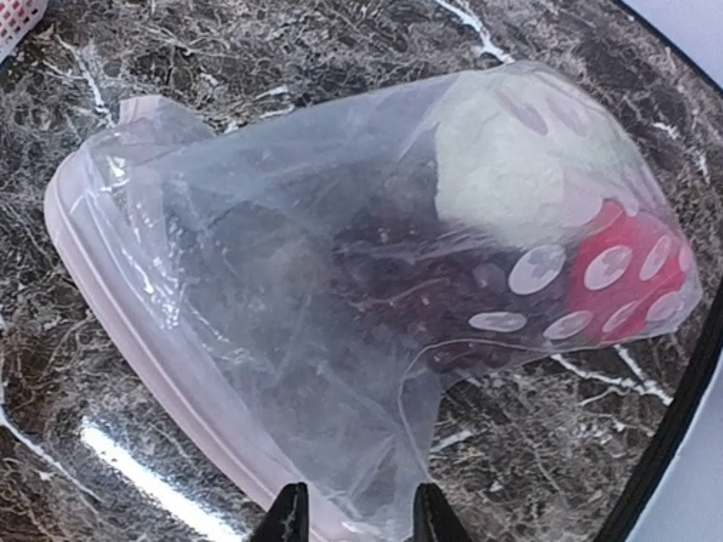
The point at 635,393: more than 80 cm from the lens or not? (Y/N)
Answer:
N
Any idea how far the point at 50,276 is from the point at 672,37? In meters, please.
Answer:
0.589 m
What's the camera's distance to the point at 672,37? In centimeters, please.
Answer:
38.7 cm
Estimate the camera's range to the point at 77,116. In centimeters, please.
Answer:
31.0 cm
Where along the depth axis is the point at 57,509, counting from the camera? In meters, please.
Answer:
0.271 m
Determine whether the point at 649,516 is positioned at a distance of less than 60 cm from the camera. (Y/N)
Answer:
Y
